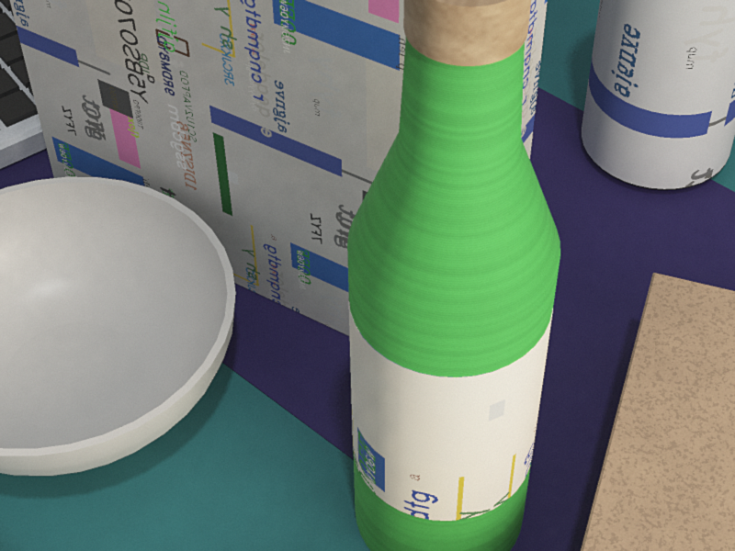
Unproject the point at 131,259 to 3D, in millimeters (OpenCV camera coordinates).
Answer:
(-94, -6, 545)

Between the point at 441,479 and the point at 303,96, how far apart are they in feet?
0.447

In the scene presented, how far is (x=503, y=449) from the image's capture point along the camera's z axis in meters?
0.416

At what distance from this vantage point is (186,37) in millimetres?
470

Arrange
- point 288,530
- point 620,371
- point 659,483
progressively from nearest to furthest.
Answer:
point 659,483 → point 288,530 → point 620,371

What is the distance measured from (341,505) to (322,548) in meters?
0.019

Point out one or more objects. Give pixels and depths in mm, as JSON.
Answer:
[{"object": "bottle", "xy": [451, 292], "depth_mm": 359}]

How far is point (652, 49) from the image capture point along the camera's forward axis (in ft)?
1.757

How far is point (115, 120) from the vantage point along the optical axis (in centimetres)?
52.7

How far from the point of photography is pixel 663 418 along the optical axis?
454 millimetres

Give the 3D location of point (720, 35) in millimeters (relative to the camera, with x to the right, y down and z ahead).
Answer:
(137, -93, 527)

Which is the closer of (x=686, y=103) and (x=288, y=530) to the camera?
(x=288, y=530)

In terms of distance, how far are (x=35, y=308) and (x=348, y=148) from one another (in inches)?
6.31

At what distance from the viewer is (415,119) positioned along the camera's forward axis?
1.106ft

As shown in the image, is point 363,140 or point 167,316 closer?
point 363,140

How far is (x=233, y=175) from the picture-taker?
0.509m

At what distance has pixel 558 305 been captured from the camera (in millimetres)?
550

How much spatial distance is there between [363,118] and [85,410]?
160mm
